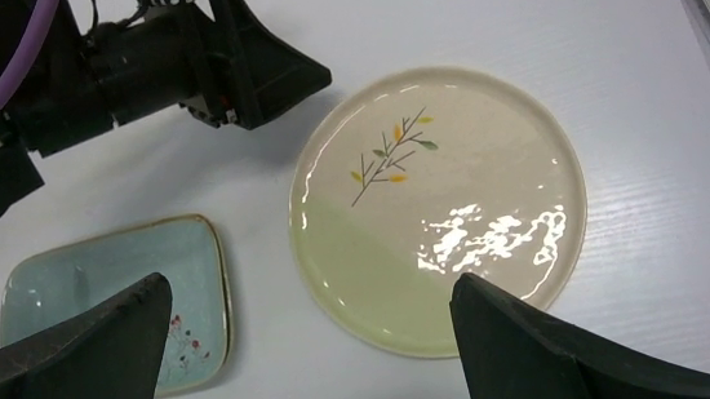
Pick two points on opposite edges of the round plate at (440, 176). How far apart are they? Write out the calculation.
Physical size ≈ 20.9 cm
Edge pixels: (303, 278), (566, 139)
Size in the image = √((566 - 303)² + (278 - 139)²) = 297 px
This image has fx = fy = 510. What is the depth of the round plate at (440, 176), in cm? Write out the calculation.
Distance from the camera = focal length × physical size / size in the image = 510 × 20.9 / 297 = 35.9 cm
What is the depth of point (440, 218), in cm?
36.4
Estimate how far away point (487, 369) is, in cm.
11.8
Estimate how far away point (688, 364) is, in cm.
29.8
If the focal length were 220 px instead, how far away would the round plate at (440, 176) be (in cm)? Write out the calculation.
Distance from the camera = focal length × physical size / size in the image = 220 × 20.9 / 297 = 15.5 cm
